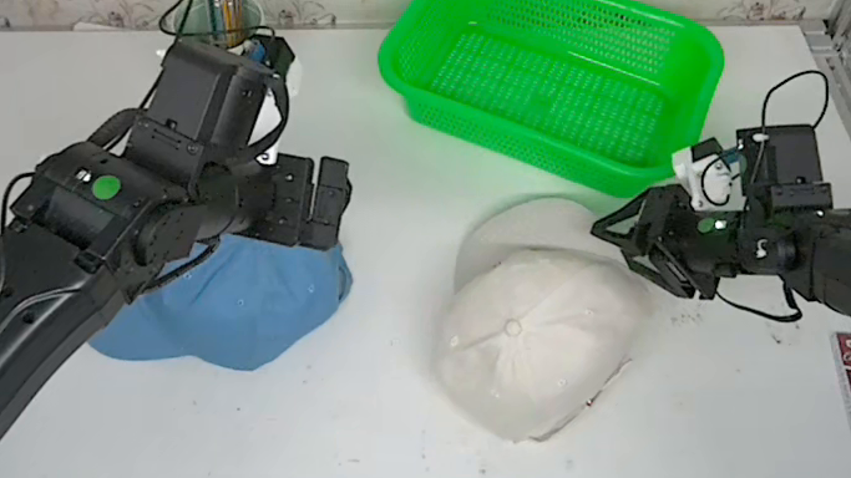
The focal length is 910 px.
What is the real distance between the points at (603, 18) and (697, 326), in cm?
40.2
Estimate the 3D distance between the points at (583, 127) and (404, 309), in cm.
33.4
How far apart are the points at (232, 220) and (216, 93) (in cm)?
10.5
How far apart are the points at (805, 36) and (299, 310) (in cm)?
80.5
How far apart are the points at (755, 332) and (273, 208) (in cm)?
57.7
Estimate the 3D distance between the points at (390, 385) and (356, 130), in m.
0.32
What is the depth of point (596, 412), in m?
0.86
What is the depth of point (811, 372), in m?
0.92
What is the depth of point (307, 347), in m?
0.93
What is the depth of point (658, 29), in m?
1.12
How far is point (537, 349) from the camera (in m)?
0.80
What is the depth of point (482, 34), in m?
1.22
